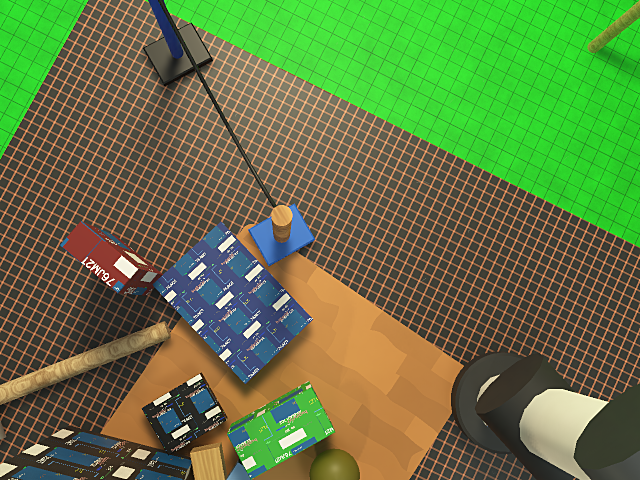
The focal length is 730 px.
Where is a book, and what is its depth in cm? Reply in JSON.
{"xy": [232, 302], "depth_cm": 98.5}
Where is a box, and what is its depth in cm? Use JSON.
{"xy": [184, 413], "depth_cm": 97.2}
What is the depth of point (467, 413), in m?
0.984
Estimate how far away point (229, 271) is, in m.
0.988
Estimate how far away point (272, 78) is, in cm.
104.9
